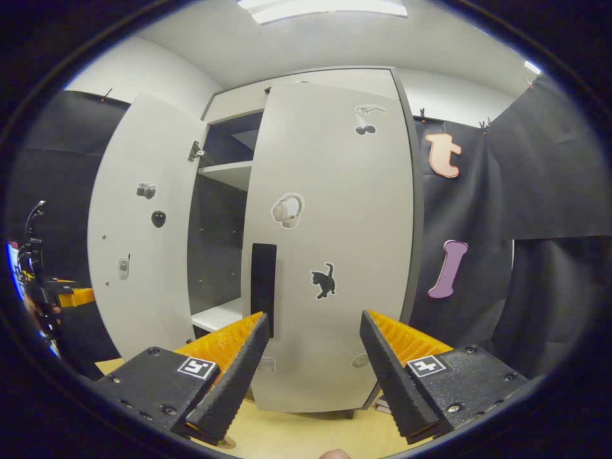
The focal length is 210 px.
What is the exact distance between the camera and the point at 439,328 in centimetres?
71.9

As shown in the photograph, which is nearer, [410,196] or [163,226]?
[410,196]

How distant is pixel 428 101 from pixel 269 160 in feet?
3.869

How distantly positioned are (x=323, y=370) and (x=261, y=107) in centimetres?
68.0

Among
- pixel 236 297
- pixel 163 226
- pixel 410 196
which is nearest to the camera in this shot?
pixel 410 196

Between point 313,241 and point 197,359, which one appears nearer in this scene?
point 197,359

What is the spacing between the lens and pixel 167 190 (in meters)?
0.377

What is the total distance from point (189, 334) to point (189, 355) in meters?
0.497

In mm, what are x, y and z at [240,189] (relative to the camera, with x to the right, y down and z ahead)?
(-232, -162, 676)

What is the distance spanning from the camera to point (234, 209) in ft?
2.151

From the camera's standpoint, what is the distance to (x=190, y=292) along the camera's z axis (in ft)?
1.516

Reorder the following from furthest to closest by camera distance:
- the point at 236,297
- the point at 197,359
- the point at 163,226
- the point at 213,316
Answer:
the point at 236,297 > the point at 213,316 > the point at 163,226 > the point at 197,359

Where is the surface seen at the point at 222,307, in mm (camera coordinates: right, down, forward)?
(-272, 283, 572)

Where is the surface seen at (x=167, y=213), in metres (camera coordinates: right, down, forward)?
(-0.313, -0.044, 0.385)

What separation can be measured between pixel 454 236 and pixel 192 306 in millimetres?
1031

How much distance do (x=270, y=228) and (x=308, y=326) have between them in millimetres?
203

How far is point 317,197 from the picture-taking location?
0.322 meters

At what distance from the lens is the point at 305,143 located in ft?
1.064

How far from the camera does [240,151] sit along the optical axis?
63.0 cm

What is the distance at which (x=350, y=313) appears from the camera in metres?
0.310

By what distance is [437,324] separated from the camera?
2.380 ft

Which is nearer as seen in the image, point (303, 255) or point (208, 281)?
point (303, 255)
